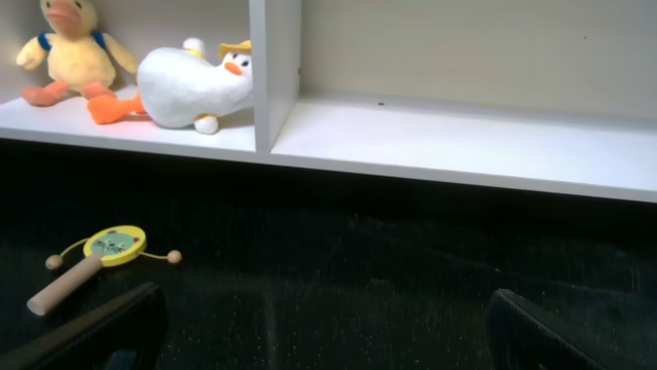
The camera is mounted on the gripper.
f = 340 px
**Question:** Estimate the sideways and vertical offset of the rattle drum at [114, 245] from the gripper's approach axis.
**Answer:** It's 19.8 cm to the left and 11.7 cm down in the gripper's frame.

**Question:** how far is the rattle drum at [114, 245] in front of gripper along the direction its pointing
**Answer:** Looks like 16.8 cm.

